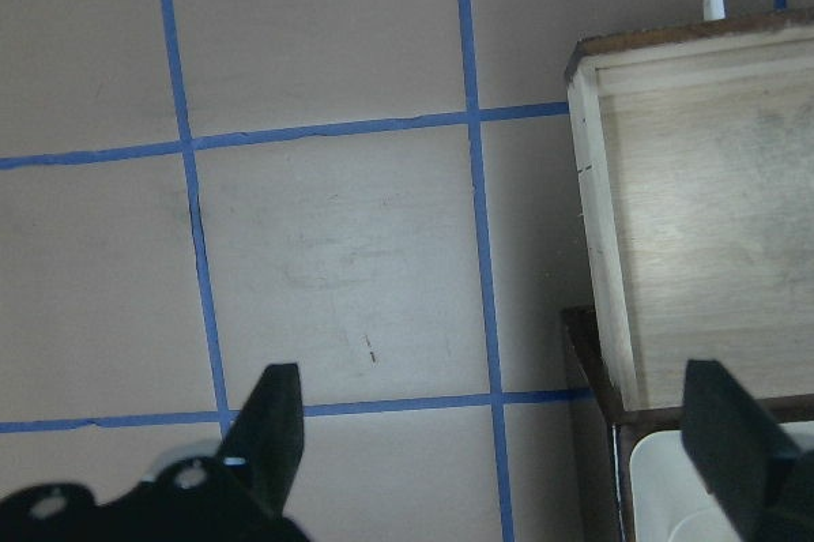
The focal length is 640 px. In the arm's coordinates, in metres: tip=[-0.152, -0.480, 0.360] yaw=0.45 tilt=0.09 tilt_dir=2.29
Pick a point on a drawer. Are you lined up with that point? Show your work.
Drawer: pixel (735, 202)
Going straight down, the gripper lands at: (482, 209)
Gap right in the image ≈ 0.155 m
Gap up in the image ≈ 0.016 m
Image right, in the arm's axes = (cos(yaw), sin(yaw)) = (cos(0.45), sin(0.45)) = (0.900, 0.435)
Image up, in the arm's axes = (-sin(yaw), cos(yaw)) = (-0.435, 0.900)
Move = gap right · image right + gap up · image up = 0.155 · (0.900, 0.435) + 0.016 · (-0.435, 0.900) = (0.133, 0.082) m
Target = tip + move = (-0.152, -0.480) + (0.133, 0.082) = (-0.019, -0.398) m
Length of the move = √(0.133² + 0.082²) = 0.156 m
Lined up (within 0.02 m)? 0.156 ≥ 0.02, so no
